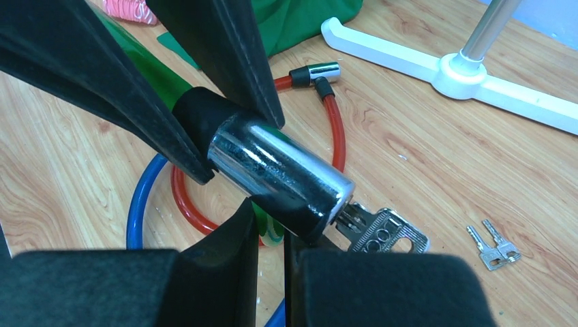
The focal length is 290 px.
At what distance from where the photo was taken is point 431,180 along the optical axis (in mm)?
302

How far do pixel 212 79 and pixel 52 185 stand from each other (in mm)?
282

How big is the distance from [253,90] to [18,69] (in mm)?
66

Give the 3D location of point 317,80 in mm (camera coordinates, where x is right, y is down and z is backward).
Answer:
(37, -97, -349)

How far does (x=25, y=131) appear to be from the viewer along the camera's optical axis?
31.9cm

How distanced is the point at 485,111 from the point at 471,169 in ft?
0.313

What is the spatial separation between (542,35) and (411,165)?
1.143 feet

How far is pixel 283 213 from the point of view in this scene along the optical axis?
78 millimetres

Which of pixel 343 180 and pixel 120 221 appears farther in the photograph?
pixel 120 221

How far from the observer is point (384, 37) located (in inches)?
16.81

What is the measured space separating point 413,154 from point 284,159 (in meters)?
0.279

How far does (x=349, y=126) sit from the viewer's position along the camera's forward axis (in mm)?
337

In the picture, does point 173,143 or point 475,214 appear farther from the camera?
point 475,214

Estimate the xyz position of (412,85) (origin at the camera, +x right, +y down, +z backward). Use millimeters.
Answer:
(162, -98, -375)

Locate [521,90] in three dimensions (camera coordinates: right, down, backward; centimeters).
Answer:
(28.0, -8.5, -34.5)

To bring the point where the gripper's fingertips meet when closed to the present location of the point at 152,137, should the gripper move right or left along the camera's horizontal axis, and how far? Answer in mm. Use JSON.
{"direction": "left", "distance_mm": 28}

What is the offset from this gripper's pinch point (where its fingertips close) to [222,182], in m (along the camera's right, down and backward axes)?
(-0.058, 0.002, -0.144)

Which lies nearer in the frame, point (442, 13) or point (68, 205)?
point (68, 205)

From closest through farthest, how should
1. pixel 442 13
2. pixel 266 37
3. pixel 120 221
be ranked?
pixel 120 221, pixel 266 37, pixel 442 13

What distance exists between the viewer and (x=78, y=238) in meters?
0.259

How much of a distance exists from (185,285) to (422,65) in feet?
1.298

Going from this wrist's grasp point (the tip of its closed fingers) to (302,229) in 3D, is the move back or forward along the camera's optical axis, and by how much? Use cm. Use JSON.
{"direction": "back", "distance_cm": 7.3}

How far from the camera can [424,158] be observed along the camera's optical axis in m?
0.317

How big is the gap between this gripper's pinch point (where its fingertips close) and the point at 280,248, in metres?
0.126

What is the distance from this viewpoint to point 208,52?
0.088 meters

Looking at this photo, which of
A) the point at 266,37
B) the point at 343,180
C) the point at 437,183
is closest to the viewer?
the point at 343,180

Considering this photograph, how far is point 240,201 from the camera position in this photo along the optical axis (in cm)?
28.5
